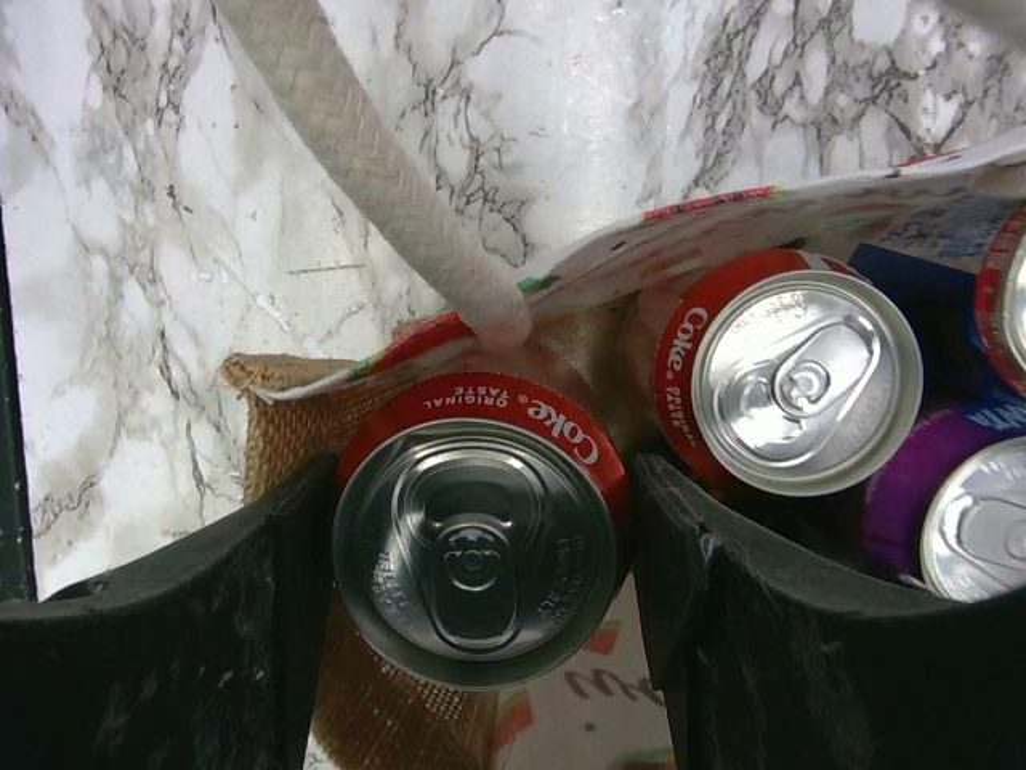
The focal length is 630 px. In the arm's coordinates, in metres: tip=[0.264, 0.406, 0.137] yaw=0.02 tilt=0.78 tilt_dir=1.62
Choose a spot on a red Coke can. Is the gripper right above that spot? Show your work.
Red Coke can: at (473, 554)
Where the gripper would land: (487, 465)
Gap right in the picture ~ 0.000 m
Gap up in the picture ~ -0.009 m
Picture right, in the arm's axes = (cos(yaw), sin(yaw)) = (cos(0.02), sin(0.02)) = (1.000, 0.020)
Picture up, in the arm's axes = (-sin(yaw), cos(yaw)) = (-0.020, 1.000)
Move = gap right * picture right + gap up * picture up = 0.000 * (1.000, 0.020) + (-0.009) * (-0.020, 1.000) = (0.000, -0.009) m
New position = tip + move = (0.264, 0.406) + (0.000, -0.009) = (0.264, 0.397) m
Length of the move = sqrt(0.000**2 + (-0.009)**2) = 0.009 m
Lined up (within 0.02 m)? 0.009 < 0.02, so yes
